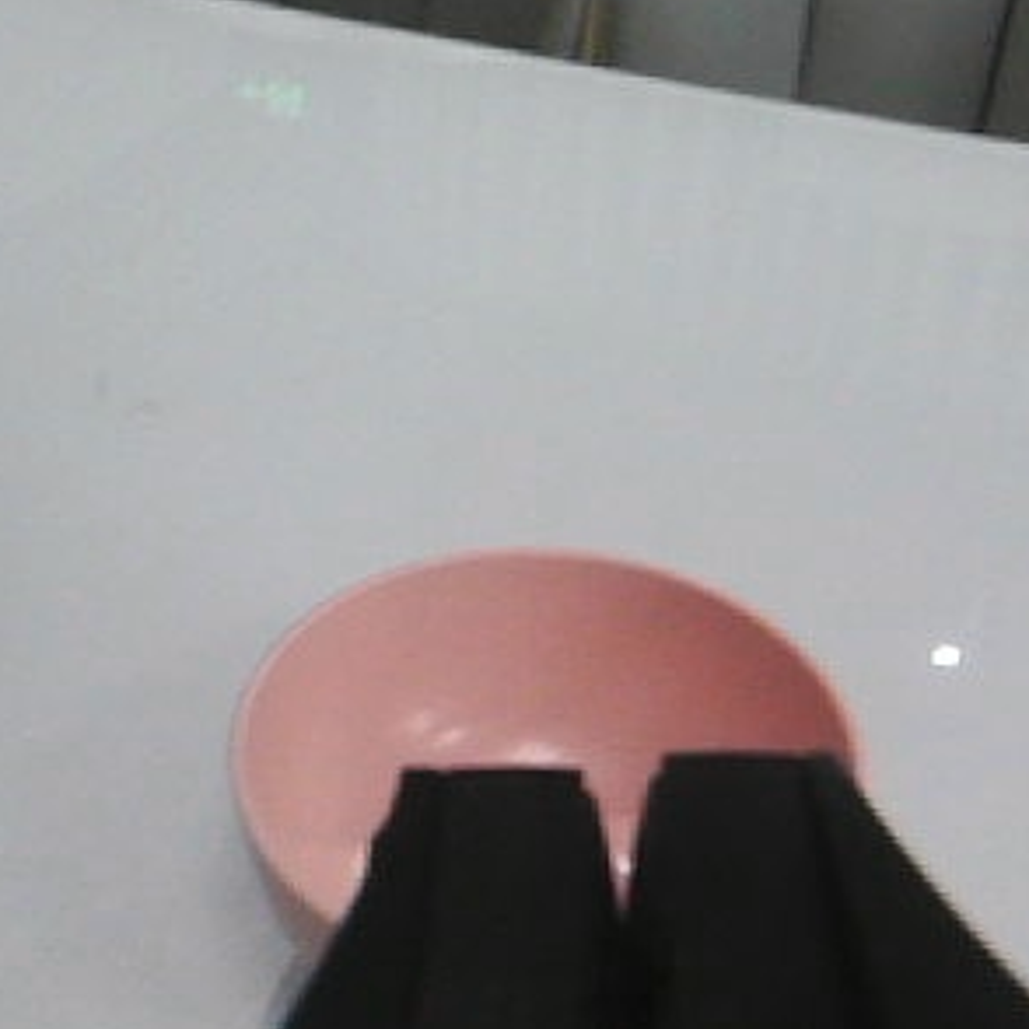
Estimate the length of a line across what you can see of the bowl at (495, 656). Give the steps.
Real size ≈ 13.2 cm
Opposite edges: (235, 765), (820, 677)
Apparent size = √((820 − 235)² + (765 − 677)²) = 592 px
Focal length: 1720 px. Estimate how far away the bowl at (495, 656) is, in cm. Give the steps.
Depth = focal length × real size ÷ apparent size = 1720 × 13.2 ÷ 592 = 38.4 cm
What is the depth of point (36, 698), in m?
0.454
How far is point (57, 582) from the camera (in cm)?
49.5
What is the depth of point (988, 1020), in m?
0.087
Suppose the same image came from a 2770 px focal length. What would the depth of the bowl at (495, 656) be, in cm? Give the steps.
Depth = focal length × real size ÷ apparent size = 2770 × 13.2 ÷ 592 = 61.8 cm
